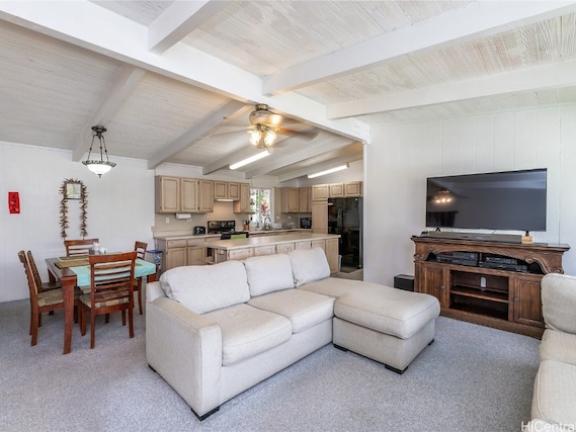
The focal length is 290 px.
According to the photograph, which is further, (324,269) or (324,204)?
(324,204)

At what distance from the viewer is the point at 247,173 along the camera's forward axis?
761cm

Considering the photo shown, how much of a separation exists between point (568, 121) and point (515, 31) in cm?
191

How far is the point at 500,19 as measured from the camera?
1971 millimetres

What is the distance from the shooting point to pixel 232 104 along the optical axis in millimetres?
3588

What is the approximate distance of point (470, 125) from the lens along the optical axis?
13.4 ft

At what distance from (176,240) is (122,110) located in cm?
281

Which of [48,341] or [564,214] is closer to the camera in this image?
[48,341]

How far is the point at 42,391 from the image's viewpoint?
7.10 ft

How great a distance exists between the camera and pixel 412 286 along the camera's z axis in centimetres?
428

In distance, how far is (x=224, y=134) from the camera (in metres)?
4.70

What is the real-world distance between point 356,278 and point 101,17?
219 inches

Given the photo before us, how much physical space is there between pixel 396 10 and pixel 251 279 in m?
2.57

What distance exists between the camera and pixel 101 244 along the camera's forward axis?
5.26 metres

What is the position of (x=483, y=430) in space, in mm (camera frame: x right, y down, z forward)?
(1197, 1318, 1835)

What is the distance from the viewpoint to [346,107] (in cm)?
392

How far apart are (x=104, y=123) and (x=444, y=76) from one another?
4185mm

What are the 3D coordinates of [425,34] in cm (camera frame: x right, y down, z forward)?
(103, -136, 223)

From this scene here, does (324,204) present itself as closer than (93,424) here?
No

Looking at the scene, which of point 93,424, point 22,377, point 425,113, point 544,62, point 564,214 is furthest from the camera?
point 425,113

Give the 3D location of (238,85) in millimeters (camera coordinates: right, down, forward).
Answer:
(-505, -1322, 2958)

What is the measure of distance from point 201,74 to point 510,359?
3.82 m

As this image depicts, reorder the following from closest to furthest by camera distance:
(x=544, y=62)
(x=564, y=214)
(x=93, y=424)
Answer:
(x=93, y=424), (x=544, y=62), (x=564, y=214)
